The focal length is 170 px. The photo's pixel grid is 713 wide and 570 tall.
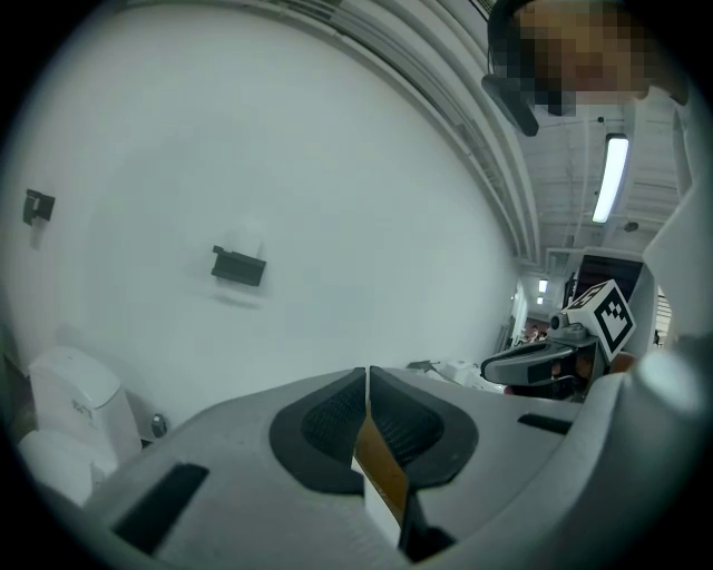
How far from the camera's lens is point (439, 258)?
113.7 cm

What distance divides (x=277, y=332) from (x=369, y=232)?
1.994 ft

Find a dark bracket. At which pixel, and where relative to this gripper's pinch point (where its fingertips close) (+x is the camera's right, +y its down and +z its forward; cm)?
(237, 264), offset (-41.9, -12.5, 36.9)

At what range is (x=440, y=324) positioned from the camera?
1275 millimetres

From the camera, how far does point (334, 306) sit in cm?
74.9

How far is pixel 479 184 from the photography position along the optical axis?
1408mm

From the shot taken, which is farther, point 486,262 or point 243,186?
point 486,262

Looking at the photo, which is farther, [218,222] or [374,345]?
[374,345]

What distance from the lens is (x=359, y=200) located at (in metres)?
0.739

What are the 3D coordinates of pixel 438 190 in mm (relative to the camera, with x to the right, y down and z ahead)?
(543, -683, 1054)

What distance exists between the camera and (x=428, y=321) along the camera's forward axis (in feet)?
3.828

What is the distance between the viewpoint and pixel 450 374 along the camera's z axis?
119.0 centimetres

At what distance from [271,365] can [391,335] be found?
0.662 meters

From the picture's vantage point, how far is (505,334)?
8.809ft

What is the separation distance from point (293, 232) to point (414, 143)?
3.251 ft

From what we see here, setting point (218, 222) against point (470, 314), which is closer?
point (218, 222)

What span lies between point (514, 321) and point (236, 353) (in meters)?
4.258

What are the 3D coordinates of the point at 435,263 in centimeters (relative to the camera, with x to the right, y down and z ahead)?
(50.5, -15.9, 111.4)
